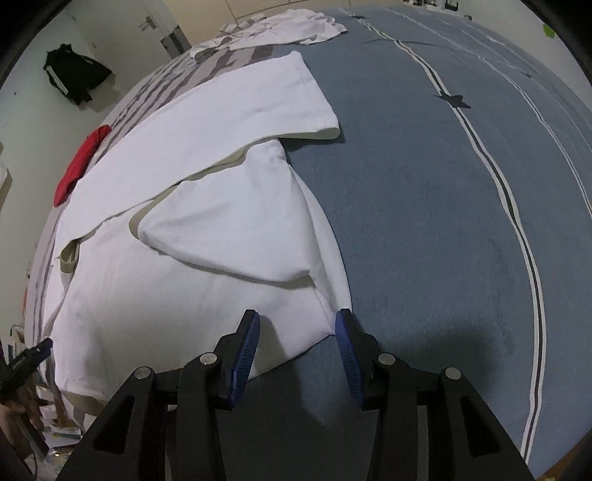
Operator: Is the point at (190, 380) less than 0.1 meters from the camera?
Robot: yes
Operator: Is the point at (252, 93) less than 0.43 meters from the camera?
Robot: yes
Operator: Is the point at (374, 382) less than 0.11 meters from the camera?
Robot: yes
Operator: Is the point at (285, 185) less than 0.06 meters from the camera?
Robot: no
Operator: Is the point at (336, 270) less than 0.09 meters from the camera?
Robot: no
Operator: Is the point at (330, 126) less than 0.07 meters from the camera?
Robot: no
